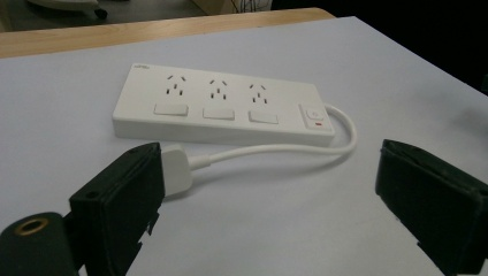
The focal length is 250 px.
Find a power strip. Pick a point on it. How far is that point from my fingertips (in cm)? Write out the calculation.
Where the fingertips would meet: pixel (265, 154), depth ≈ 11.4 cm
Power strip: pixel (182, 105), depth ≈ 23.4 cm
Ahead = object depth - fingertip depth = 23.4 - 11.4 = 12.0 cm
Right of the fingertips ≈ -6.7 cm
Down from the fingertips ≈ -3.8 cm
Total distance = √(ahead² + right² + down²) = √(12.0² + (-6.7)² + (-3.8)²) = 14.3 cm
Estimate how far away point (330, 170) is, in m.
0.253
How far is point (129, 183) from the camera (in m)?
0.069
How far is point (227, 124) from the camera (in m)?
0.233
